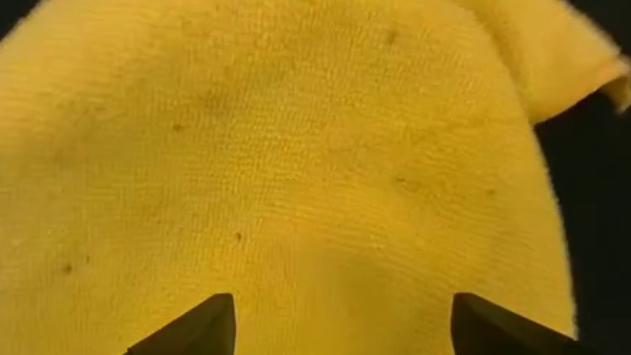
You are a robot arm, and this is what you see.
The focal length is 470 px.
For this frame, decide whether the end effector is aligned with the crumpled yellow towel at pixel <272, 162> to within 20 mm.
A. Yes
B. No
B.
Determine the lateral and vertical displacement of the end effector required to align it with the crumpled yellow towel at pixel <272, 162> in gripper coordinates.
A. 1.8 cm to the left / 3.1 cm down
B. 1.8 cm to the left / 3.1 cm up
B.
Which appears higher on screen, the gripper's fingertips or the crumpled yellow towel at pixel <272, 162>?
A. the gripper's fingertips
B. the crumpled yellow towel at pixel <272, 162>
B.
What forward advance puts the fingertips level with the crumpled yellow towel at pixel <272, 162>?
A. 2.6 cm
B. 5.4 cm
A.
